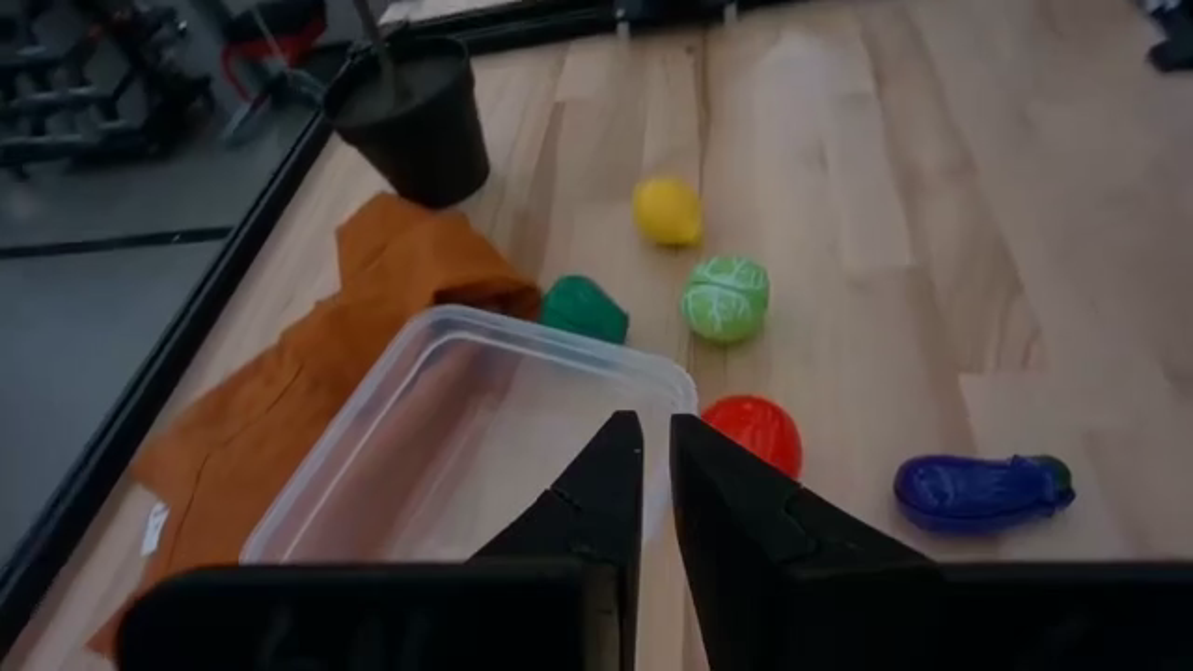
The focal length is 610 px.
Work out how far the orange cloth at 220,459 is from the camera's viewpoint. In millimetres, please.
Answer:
approx. 358 mm
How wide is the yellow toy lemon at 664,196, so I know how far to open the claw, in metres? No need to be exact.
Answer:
approx. 0.04 m
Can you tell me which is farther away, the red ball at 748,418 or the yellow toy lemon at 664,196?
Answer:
the yellow toy lemon
